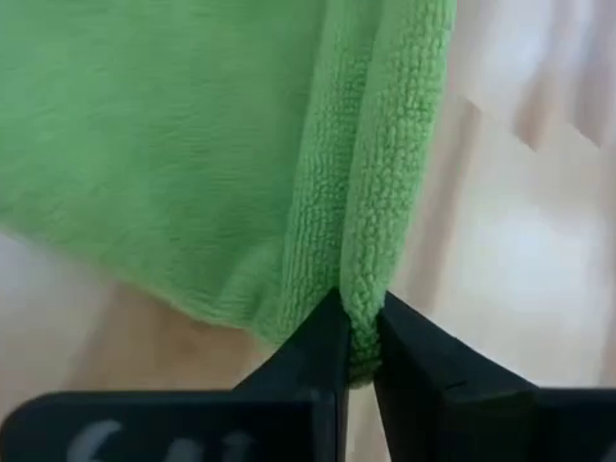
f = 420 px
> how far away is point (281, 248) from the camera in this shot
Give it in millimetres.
Roughly 131 millimetres from the viewpoint.
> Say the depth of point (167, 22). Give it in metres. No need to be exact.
Its depth is about 0.13 metres.
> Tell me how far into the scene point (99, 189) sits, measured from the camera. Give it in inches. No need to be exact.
Roughly 5 inches from the viewpoint.
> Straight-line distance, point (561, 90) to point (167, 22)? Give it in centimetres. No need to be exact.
They're about 19 centimetres apart.
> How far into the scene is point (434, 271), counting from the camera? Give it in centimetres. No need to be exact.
Approximately 17 centimetres.
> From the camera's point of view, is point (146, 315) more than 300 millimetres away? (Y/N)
N
